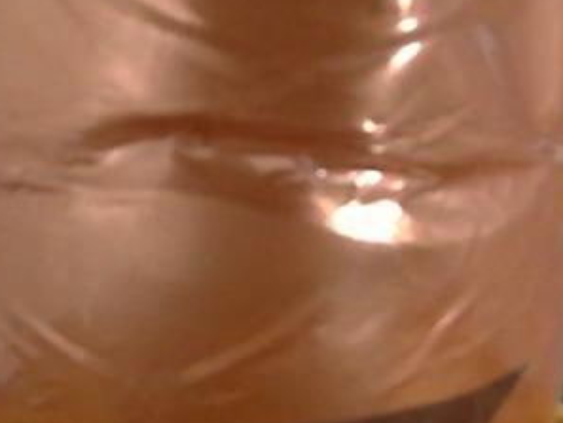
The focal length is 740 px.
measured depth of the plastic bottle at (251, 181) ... 49 millimetres.
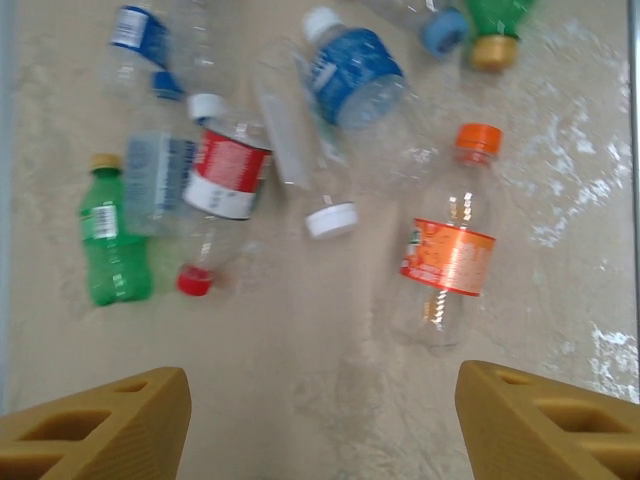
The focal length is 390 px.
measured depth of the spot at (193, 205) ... 332 millimetres.
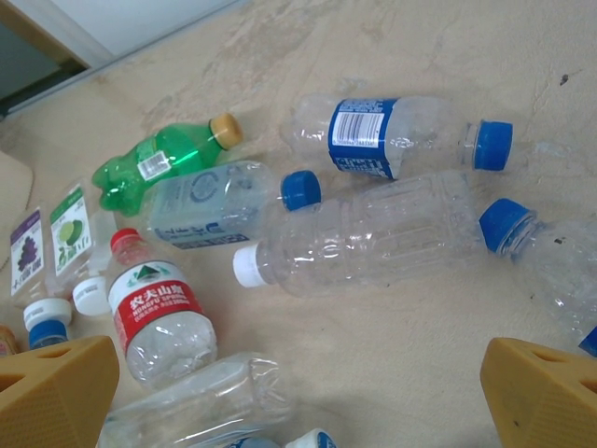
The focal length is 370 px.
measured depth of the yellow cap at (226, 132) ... 334 millimetres.
